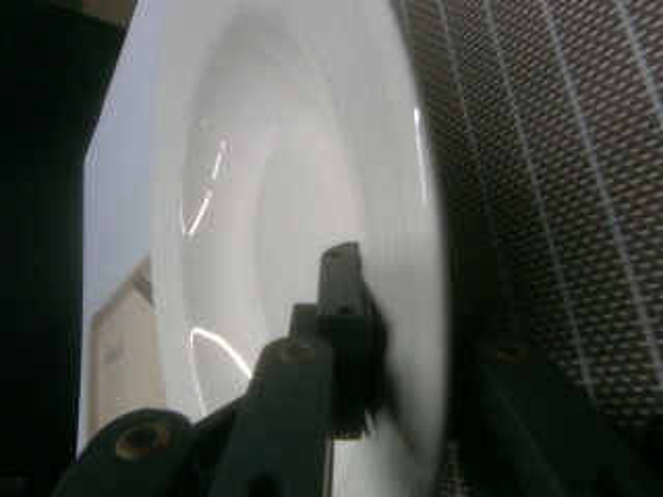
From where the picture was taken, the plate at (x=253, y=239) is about 0.20 metres away.
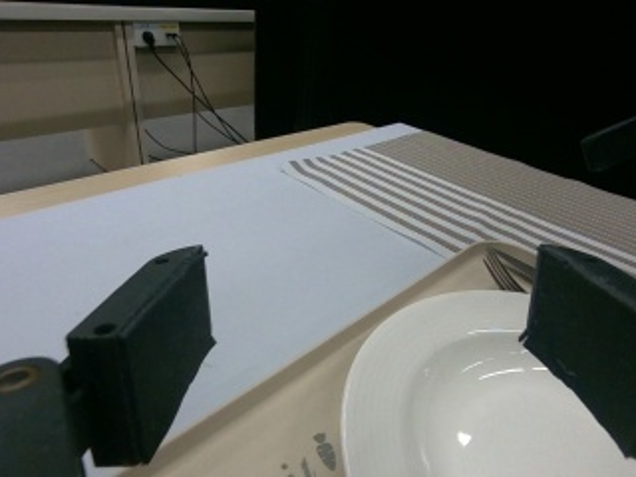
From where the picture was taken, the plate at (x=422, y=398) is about 0.24 metres away.
